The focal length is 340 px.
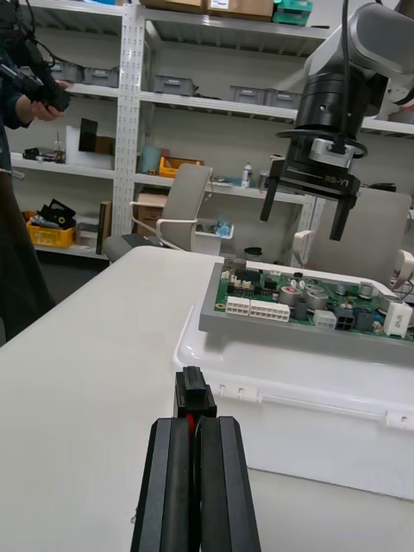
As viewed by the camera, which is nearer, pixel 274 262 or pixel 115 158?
pixel 115 158

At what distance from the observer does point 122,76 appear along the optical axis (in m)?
2.34

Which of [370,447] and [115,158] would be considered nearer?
[370,447]

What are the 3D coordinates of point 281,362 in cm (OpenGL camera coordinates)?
(6.5, -7.4, -28.5)

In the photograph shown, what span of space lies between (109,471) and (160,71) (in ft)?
9.70

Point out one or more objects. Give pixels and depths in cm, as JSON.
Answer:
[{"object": "green circuit board", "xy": [302, 303], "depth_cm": 30.1}]

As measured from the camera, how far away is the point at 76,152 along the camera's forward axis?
2.57 meters

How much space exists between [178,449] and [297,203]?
2.84m

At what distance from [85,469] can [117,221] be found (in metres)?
2.47

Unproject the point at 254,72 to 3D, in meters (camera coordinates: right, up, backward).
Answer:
(0.384, 1.556, -2.583)

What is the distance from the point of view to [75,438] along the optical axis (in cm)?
32.3

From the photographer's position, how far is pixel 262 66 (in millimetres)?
2566

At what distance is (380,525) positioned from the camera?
0.28 metres

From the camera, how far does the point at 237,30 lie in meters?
2.21

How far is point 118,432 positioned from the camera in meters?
0.34

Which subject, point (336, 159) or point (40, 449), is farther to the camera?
point (336, 159)

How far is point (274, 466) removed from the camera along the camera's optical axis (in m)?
0.32

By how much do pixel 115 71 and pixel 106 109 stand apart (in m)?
0.35
